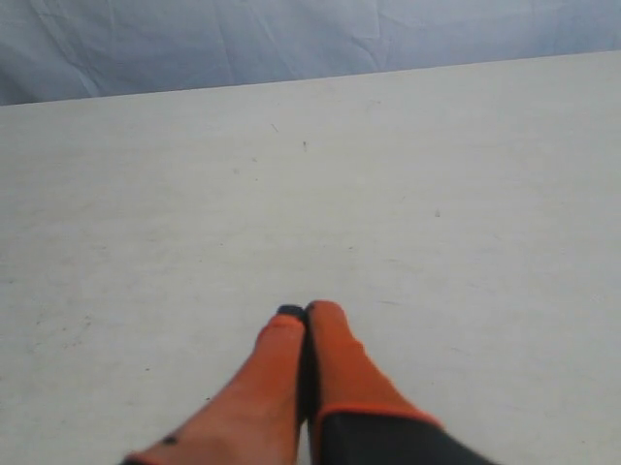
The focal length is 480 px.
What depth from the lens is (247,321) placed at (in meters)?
0.331

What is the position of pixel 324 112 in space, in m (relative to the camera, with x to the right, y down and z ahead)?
(0.018, -0.119, 0.571)

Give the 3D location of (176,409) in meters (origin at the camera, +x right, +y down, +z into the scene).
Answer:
(-0.079, 0.116, 0.285)

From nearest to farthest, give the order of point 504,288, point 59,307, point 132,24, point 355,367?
point 355,367, point 504,288, point 59,307, point 132,24

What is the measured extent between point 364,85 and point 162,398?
18.07 inches

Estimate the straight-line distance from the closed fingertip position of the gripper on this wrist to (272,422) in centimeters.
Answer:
5.2

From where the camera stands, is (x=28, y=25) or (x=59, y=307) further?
(x=28, y=25)

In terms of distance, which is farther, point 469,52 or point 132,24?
point 132,24

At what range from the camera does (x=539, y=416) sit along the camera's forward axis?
0.255 metres

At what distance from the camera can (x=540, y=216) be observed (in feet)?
1.240

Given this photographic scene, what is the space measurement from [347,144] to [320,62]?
0.332 m

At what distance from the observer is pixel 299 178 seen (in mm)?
465

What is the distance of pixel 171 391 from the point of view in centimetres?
29.5

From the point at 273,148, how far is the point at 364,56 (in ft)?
1.089

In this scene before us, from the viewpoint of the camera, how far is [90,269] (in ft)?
1.296

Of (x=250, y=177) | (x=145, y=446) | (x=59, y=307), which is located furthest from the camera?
(x=250, y=177)

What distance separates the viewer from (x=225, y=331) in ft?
1.068

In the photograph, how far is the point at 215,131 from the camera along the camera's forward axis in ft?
1.869

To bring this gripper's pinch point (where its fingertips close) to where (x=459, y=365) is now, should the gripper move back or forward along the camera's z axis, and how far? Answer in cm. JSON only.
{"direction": "forward", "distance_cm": 16.4}

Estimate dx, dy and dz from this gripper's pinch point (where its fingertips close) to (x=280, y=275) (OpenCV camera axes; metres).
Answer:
(-0.021, 0.016, 0.241)

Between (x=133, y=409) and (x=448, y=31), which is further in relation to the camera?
(x=448, y=31)

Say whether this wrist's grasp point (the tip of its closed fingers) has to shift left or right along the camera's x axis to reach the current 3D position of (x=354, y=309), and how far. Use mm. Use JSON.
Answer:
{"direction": "right", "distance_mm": 31}

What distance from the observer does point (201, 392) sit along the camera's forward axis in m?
0.291

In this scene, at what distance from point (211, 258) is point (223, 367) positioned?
0.107 meters

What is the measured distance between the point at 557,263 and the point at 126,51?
2.514 ft

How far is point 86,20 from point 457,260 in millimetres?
758

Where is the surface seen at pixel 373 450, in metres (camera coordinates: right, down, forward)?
(0.008, 0.030, 0.062)
